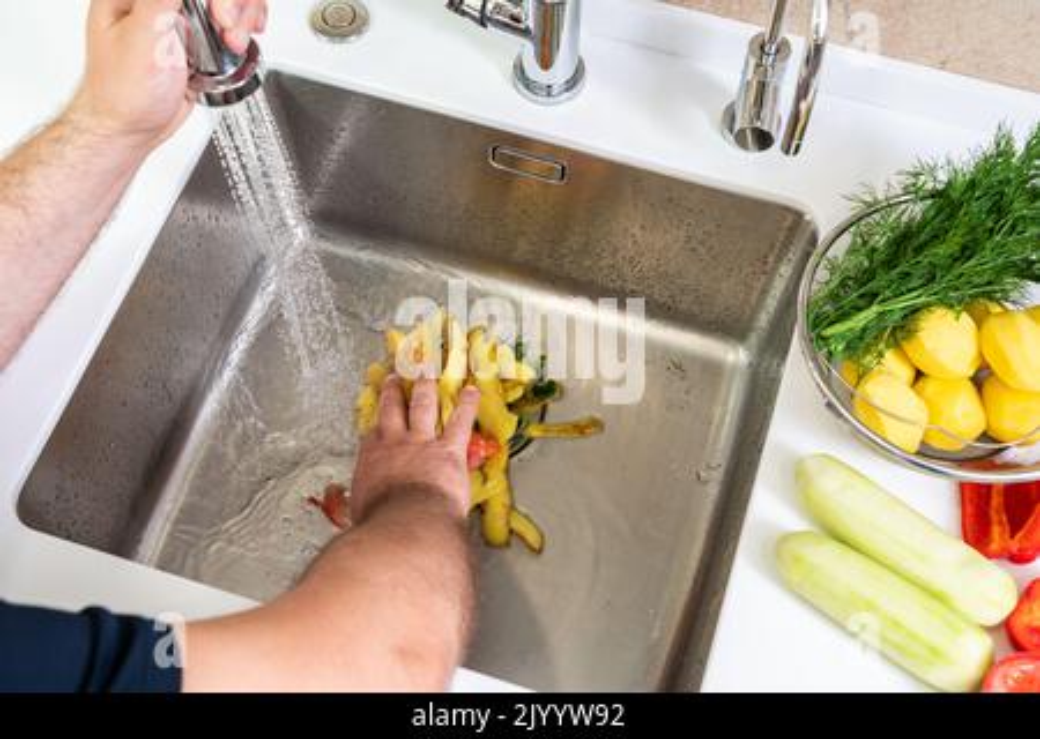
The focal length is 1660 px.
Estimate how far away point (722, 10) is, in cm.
126.8
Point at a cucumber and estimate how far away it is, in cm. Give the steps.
Location: (904, 541)
Edges: (798, 469), (1011, 610)
Size in the image = sqrt((1011 - 798)^2 + (610 - 469)^2) = 255 px
Actual size ≈ 16.2 cm
Distance = focal length * actual size / size in the image = 1660 * 16.2 / 255 = 105.5 cm
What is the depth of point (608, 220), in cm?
133.5
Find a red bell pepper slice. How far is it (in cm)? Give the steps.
Location: (985, 520)
Edges: (974, 483), (994, 557)
Size in the image = sqrt((994 - 974)^2 + (557 - 483)^2) = 77 px
Actual size ≈ 5.0 cm
Distance = focal length * actual size / size in the image = 1660 * 5.0 / 77 = 107.8 cm
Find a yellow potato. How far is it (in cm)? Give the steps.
Location: (944, 345)
Edges: (914, 326), (978, 363)
Size in the image = sqrt((978 - 914)^2 + (363 - 326)^2) = 74 px
Actual size ≈ 4.8 cm
Distance = focal length * actual size / size in the image = 1660 * 4.8 / 74 = 107.7 cm
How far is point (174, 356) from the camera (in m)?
1.327
